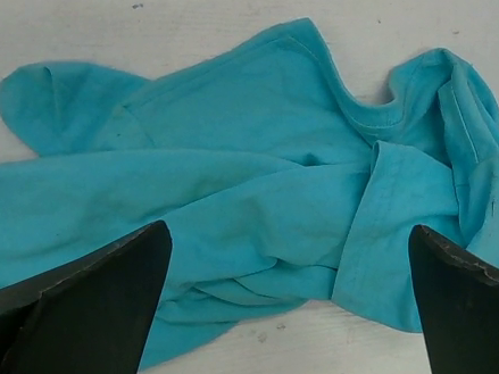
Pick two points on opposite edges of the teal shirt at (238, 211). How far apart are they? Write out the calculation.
True size ≈ 18.1 cm
Opposite edges: (218, 56), (252, 317)
Size in the image = sqrt((252 - 218)^2 + (317 - 56)^2) = 263 px
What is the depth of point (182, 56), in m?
0.314
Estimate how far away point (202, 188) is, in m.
0.282
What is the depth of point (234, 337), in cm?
31.5
